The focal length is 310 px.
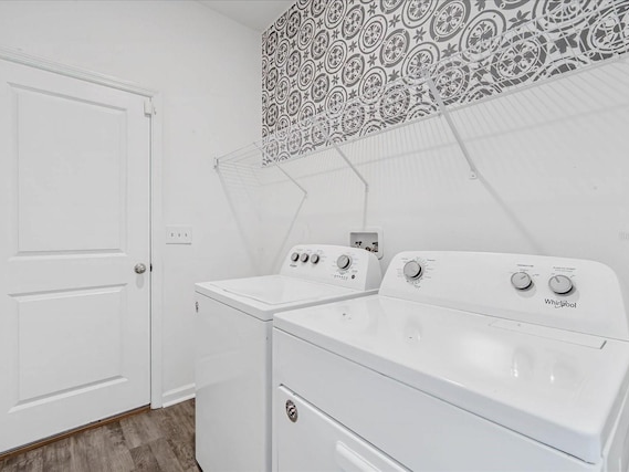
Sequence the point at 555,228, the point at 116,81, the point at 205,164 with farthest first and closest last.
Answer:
the point at 205,164
the point at 116,81
the point at 555,228

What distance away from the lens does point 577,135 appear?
989 millimetres

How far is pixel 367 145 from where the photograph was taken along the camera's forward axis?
5.32 feet

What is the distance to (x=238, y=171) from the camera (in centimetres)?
235

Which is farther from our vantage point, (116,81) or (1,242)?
(116,81)

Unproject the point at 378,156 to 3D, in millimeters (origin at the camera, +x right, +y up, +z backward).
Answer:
(315, 393, -1564)

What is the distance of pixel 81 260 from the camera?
1737 millimetres

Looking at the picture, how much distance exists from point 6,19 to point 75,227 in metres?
1.06

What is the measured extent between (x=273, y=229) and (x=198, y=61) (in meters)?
1.27

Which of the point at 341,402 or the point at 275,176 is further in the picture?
the point at 275,176

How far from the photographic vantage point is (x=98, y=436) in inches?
66.5

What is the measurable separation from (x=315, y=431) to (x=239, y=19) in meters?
2.62

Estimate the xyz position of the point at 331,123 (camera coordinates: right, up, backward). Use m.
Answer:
(0.10, 0.66, -1.86)

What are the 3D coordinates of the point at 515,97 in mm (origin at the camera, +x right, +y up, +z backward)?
(703, 484, -1120)

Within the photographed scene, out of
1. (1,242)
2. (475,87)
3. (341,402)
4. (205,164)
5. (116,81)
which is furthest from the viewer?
(205,164)

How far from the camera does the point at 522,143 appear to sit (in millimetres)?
1101

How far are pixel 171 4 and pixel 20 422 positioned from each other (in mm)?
2561

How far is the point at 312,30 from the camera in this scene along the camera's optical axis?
1.97 m

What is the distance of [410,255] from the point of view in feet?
3.90

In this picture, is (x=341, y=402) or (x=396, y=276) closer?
(x=341, y=402)

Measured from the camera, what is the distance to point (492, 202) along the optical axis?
117 centimetres

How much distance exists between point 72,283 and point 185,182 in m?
0.87

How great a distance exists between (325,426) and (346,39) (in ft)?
6.02
